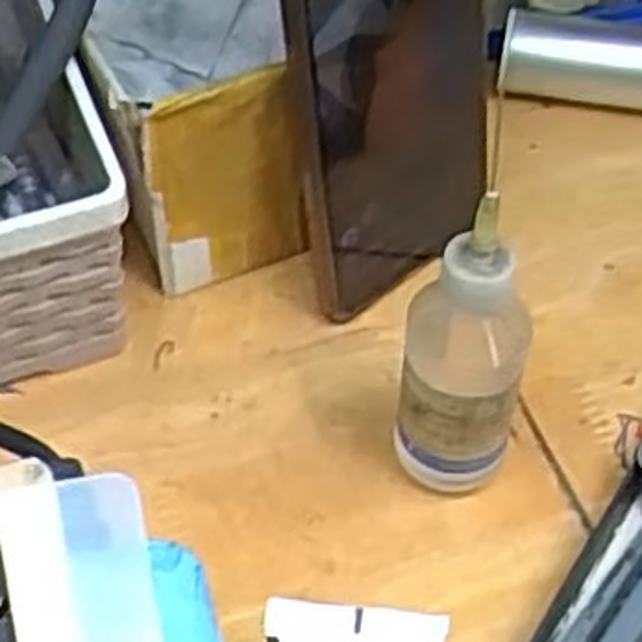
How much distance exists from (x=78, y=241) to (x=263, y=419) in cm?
8.7

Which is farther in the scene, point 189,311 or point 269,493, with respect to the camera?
point 189,311

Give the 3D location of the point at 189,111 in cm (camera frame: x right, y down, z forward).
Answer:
(-3.9, -6.3, 35.6)

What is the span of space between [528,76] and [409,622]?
243 mm

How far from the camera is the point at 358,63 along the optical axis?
557 mm

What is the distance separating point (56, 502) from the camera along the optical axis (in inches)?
8.68

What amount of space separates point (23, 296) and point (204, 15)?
4.64 inches

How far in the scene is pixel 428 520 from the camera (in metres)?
0.37

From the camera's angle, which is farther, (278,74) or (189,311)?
(189,311)

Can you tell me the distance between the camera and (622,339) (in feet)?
1.36

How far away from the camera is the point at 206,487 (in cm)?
37.9

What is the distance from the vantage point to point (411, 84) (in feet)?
1.84

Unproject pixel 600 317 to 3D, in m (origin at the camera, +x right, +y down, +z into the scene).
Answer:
(0.096, -0.002, 0.421)

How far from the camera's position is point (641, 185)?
0.46 m

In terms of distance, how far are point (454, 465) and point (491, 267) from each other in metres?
0.08

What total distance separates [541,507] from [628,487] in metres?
0.03

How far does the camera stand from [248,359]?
412 mm

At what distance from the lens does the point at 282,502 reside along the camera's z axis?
378 millimetres

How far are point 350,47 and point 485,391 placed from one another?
282 mm

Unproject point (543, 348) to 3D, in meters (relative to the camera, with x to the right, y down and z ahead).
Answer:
(0.075, 0.009, 0.414)
